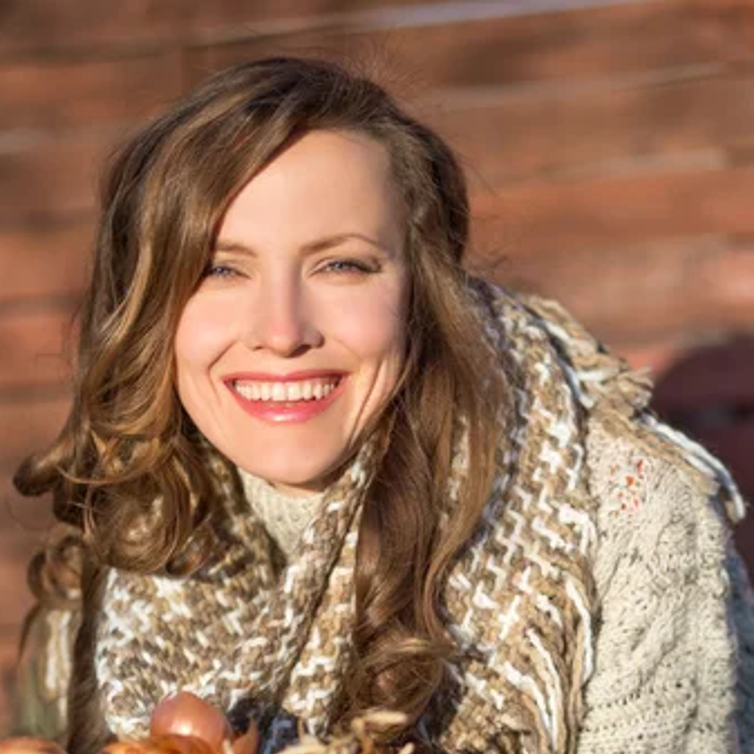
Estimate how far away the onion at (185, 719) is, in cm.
145.2
